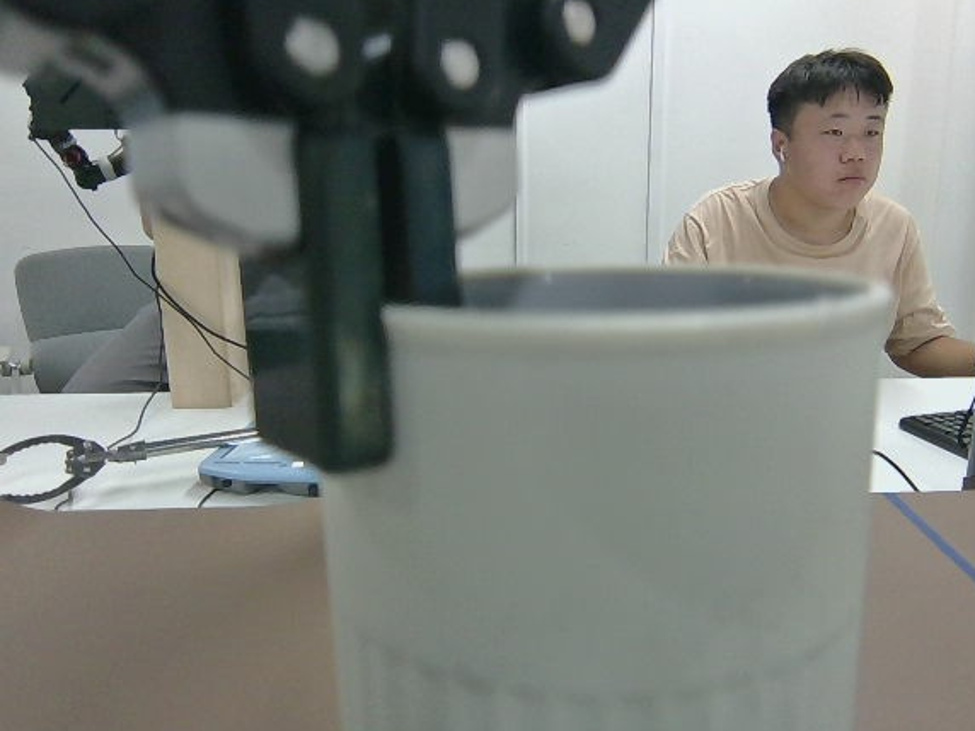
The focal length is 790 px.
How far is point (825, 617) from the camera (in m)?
0.138
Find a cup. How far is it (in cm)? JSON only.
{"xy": [604, 551], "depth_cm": 11.6}
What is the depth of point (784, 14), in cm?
241.7
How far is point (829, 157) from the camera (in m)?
1.335
